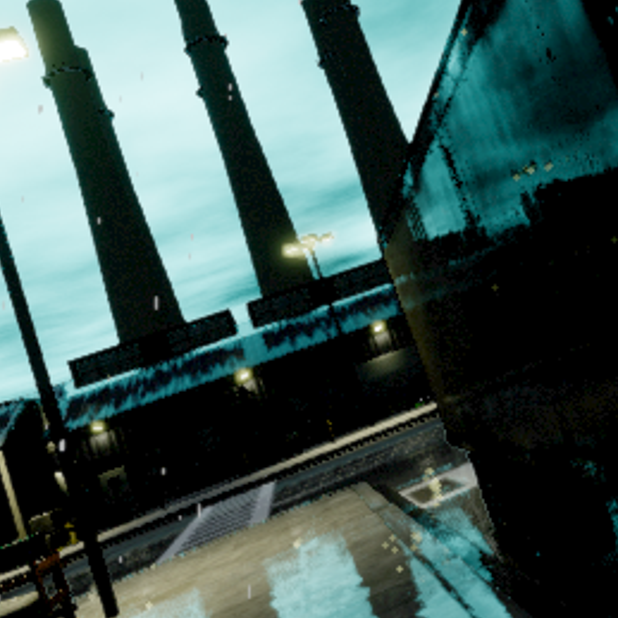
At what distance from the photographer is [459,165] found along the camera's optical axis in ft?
17.0

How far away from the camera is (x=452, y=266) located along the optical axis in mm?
6430

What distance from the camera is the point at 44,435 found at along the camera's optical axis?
47.8 metres

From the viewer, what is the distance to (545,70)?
3.28 m

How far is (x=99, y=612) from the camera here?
14588 mm

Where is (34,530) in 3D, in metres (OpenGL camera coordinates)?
(-12.43, -10.30, -41.32)

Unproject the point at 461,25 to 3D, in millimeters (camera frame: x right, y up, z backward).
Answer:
(899, 1679, -4275)

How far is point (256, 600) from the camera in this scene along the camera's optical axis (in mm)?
10113

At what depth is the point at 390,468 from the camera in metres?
20.7

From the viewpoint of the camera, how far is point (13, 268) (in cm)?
1400

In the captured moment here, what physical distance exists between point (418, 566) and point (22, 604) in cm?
677

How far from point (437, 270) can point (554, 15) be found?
4167mm

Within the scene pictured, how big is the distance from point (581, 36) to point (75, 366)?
56.2 meters

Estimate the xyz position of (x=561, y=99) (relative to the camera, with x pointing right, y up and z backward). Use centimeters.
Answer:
(113, 95, -321)

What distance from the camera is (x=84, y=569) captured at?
89.0 ft
